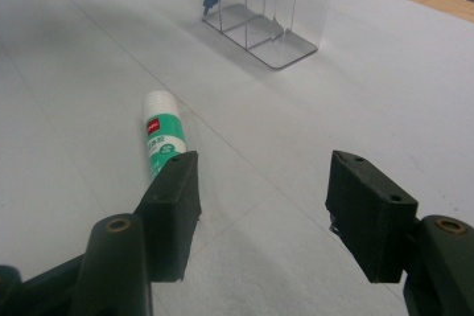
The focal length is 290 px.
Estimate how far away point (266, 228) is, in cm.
16.8
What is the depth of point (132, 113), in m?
0.230
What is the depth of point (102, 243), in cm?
6.1
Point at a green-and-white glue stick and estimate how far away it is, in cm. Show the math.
Position in the image: (161, 119)
Endpoints: (147, 136), (183, 130)
Apparent size = sqrt((183 - 147)^2 + (136 - 130)^2) = 36 px
Actual size ≈ 2.3 cm
Distance from the camera = focal length * actual size / apparent size = 290 * 2.3 / 36 = 18.5 cm
